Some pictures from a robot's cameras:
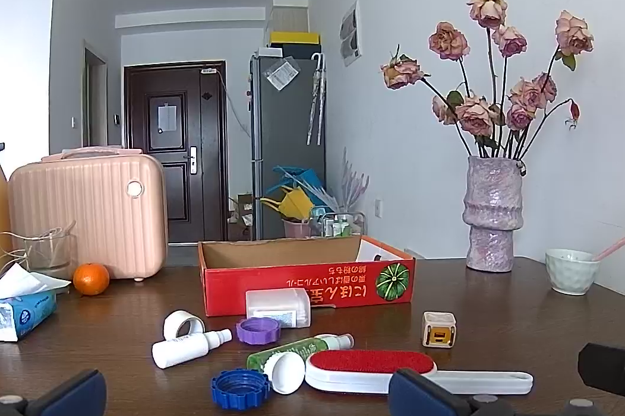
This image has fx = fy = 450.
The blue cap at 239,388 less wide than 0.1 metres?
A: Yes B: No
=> A
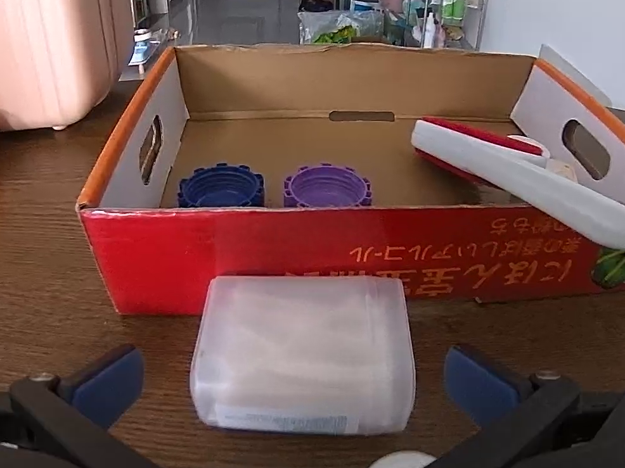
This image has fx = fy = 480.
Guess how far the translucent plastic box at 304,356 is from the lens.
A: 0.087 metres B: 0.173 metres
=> B
